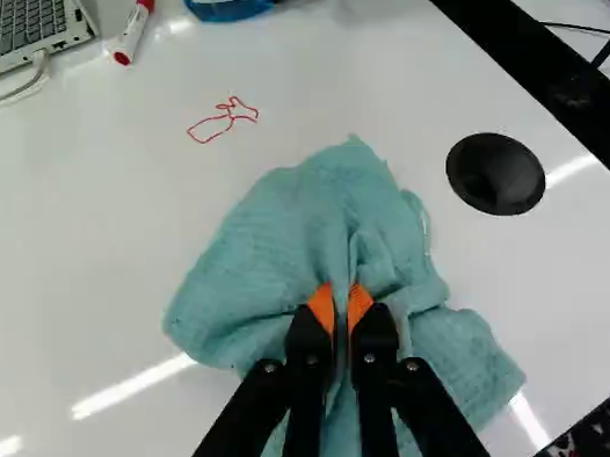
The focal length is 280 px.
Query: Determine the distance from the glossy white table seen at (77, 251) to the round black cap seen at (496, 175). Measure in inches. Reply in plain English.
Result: Straight-line distance, the glossy white table seen at (77, 251) to the round black cap seen at (496, 175): 14.6 inches.
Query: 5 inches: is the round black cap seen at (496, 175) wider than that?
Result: No.
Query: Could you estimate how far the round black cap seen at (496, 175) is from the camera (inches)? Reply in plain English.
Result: Looking through the camera, the round black cap seen at (496, 175) is about 9.9 inches away.
